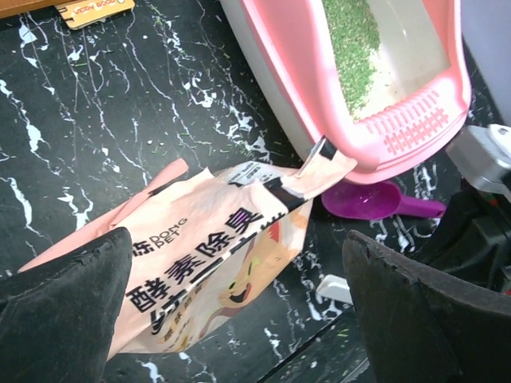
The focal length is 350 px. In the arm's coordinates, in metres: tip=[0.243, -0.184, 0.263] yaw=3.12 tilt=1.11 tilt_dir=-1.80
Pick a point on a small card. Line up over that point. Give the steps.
Small card: pixel (86, 10)
Where the gripper would land: (177, 243)
Error right in the picture ≈ -0.081 m
Error up in the picture ≈ 0.253 m
Picture right, in the arm's axes = (cos(yaw), sin(yaw)) = (cos(3.12), sin(3.12)) = (-1.000, 0.022)
Picture up, in the arm's axes = (-sin(yaw), cos(yaw)) = (-0.022, -1.000)
Move = error right * picture right + error up * picture up = -0.081 * (-1.000, 0.022) + 0.253 * (-0.022, -1.000) = (0.075, -0.255) m
New position = tip + move = (0.243, -0.184) + (0.075, -0.255) = (0.318, -0.439) m
Distance to move = sqrt(0.075^2 + (-0.255)^2) = 0.266 m
Lined up before the move (within 0.02 m)? 0.266 >= 0.02, so no
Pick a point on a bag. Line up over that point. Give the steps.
Bag: pixel (218, 226)
Where the gripper would land: (177, 243)
Error right in the picture ≈ 0.028 m
Error up in the picture ≈ 0.013 m
Picture right, in the arm's axes = (cos(yaw), sin(yaw)) = (cos(3.12), sin(3.12)) = (-1.000, 0.022)
Picture up, in the arm's axes = (-sin(yaw), cos(yaw)) = (-0.022, -1.000)
Move = error right * picture right + error up * picture up = 0.028 * (-1.000, 0.022) + 0.013 * (-0.022, -1.000) = (-0.028, -0.012) m
New position = tip + move = (0.243, -0.184) + (-0.028, -0.012) = (0.215, -0.196) m
Distance to move = sqrt((-0.028)^2 + (-0.012)^2) = 0.030 m
Lined up before the move (within 0.02 m)? 0.030 >= 0.02, so no
